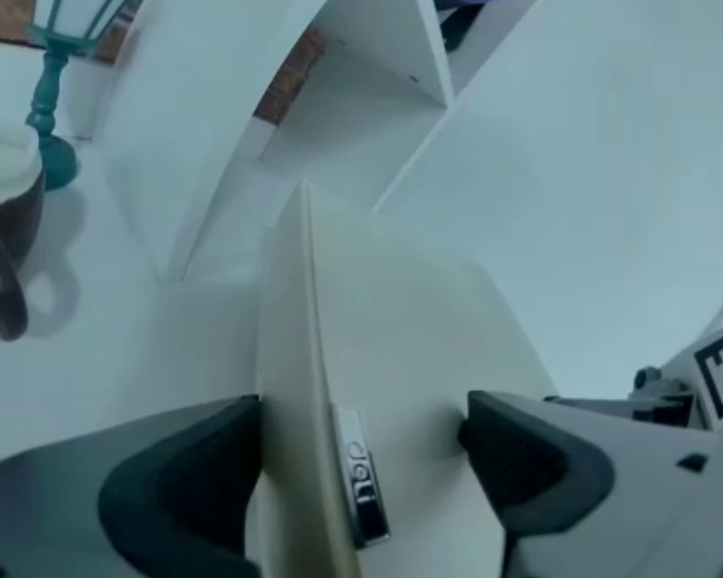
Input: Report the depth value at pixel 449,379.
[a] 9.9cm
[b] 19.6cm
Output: a
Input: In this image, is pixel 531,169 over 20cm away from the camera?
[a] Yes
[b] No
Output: a
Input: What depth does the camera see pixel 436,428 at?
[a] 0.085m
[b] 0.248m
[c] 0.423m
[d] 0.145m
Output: a
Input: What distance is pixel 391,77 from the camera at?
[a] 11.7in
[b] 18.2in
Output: a
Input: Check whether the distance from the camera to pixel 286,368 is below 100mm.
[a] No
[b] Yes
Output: b
